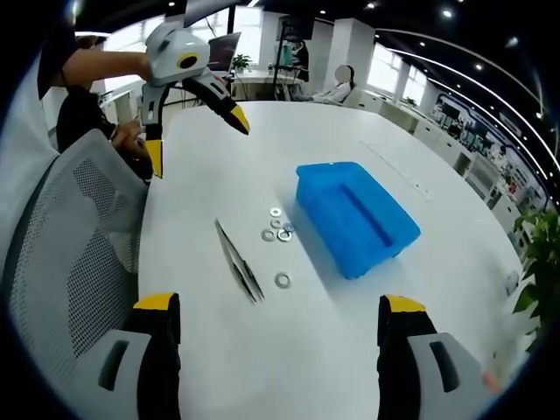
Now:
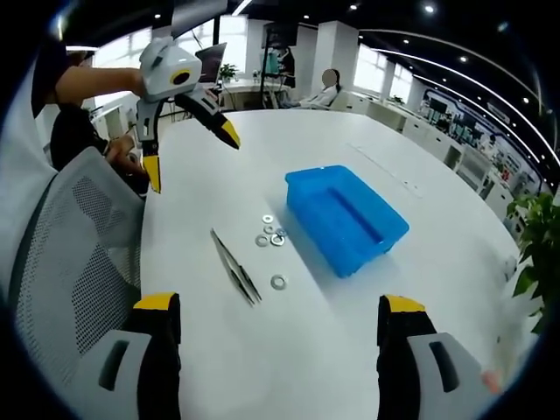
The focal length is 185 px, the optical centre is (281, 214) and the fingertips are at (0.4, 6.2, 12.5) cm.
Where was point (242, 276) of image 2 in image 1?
[245, 271]
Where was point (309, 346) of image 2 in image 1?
[310, 348]
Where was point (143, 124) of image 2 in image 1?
[148, 108]
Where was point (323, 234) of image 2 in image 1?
[333, 232]
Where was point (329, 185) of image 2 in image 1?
[341, 181]
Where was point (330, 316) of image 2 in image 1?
[334, 317]
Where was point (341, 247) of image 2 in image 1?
[350, 247]
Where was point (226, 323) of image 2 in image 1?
[225, 320]
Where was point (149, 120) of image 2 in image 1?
[154, 103]
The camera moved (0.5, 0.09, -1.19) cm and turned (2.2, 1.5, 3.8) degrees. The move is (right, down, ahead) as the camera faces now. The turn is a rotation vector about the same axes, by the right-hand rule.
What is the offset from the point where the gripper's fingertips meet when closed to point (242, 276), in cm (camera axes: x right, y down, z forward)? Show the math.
In image 1: (245, 271)
Lens distortion: small
Without the rotation = (245, 271) rotated by (-2.2, -1.5, -3.8) degrees = (244, 282)
Parallax in y = 282 - 276 = 6 px, too small to triangulate
Depth by eye ≈ 20.7 cm
Right of the camera ≈ -4.6 cm
Down from the camera ≈ 7.3 cm
Offset = (right, down, depth) - fingertips = (-4.6, 7.3, 20.7) - (0.4, 6.2, 12.5) = (-5.0, 1.1, 8.2) cm
Would the fingertips close on that exact spot? no
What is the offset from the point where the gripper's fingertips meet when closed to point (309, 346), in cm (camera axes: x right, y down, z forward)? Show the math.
In image 1: (310, 348)
Lens distortion: too large to triangulate
Depth by eye ≈ 15.2 cm
Right of the camera ≈ 2.8 cm
Down from the camera ≈ 13.4 cm
Offset = (right, down, depth) - fingertips = (2.8, 13.4, 15.2) - (0.4, 6.2, 12.5) = (2.4, 7.2, 2.7) cm
Would the fingertips close on that exact spot? no
